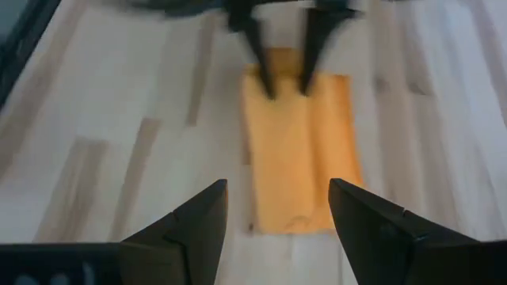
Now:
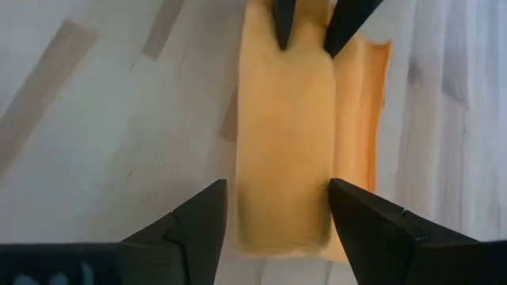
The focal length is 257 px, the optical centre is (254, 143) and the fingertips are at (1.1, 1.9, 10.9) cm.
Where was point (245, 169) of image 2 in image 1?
[259, 179]
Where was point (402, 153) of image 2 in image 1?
[383, 149]
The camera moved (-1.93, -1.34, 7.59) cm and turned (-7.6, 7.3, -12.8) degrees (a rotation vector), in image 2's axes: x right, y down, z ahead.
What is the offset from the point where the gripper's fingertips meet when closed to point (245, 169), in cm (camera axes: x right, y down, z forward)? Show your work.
Match in image 1: (259, 179)
Lens distortion: small
Without the rotation = (259, 179) rotated by (7.6, -7.3, 12.8) degrees = (222, 142)
Disparity in y = 142 − 169 = -27 px
Pixels from centre = 142 − 143 = -1 px
Depth = (focal length × move down − pixels from centre × move ahead) ÷ disparity = (257 × (-1.34) − (-1) × 7.59) ÷ (-27) = (-344.38 − (-7.59)) ÷ (-27) = -336.79 ÷ (-27) = 12.5 cm
Right of the camera = (x − centre x) × depth ÷ focal length = (245 − 254) × 12.5 ÷ 257 = -0.4 cm
Down from the camera = (y − centre y) × depth ÷ focal length = (169 − 143) × 12.5 ÷ 257 = 1.3 cm
From the fingertips = (right, down, depth) − fingertips = (-0.4, 1.3, 12.5) − (1.1, 1.9, 10.9) = (-1.5, -0.6, 1.6) cm
Between the fingers? no
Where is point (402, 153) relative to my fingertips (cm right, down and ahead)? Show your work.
Match in image 1: (383, 149)
Lens distortion: small
Without the rotation = (383, 149) rotated by (7.6, -7.3, 12.8) degrees = (344, 139)
Disparity in x = 344 − 402 = -58 px
Pixels from centre = 344 − 254 = 90 px
Depth = (focal length × move right − pixels from centre × move ahead) ÷ disparity = (257 × (-1.93) − 90 × 7.59) ÷ (-58) = (-496.01 − 683.1) ÷ (-58) = -1179.11 ÷ (-58) = 20.3 cm
Right of the camera = (x − centre x) × depth ÷ focal length = (402 − 254) × 20.3 ÷ 257 = 11.7 cm
Down from the camera = (y − centre y) × depth ÷ focal length = (153 − 143) × 20.3 ÷ 257 = 0.8 cm
From the fingertips = (right, down, depth) − fingertips = (11.7, 0.8, 20.3) − (1.1, 1.9, 10.9) = (10.6, -1.1, 9.4) cm
Between the fingers? no
